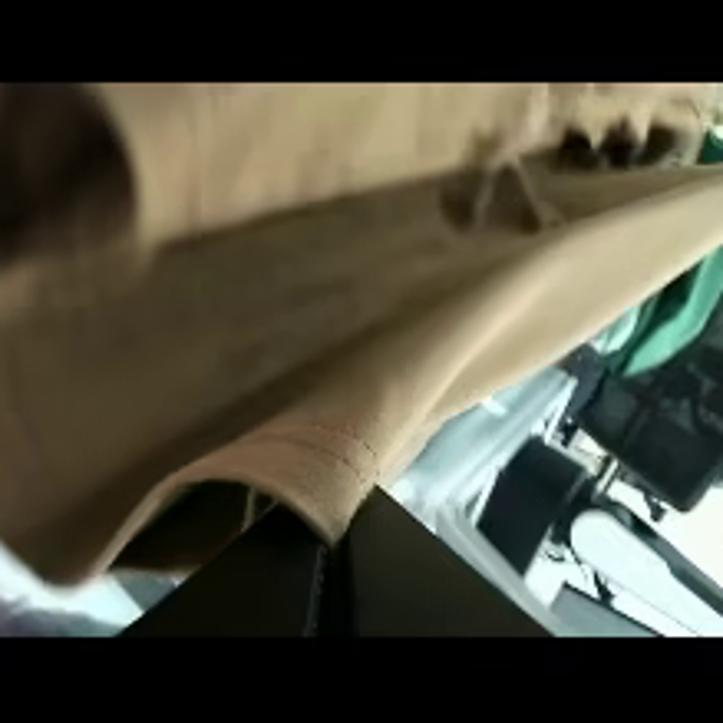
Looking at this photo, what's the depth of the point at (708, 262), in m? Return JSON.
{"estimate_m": 0.908}
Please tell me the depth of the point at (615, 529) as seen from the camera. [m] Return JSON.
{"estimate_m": 0.793}
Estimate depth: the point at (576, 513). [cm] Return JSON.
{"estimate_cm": 80.4}
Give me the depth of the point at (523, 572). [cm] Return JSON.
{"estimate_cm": 83.7}
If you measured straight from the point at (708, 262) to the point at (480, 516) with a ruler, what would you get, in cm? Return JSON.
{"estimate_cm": 38.8}
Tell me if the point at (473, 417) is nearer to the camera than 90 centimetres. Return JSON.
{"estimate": true}
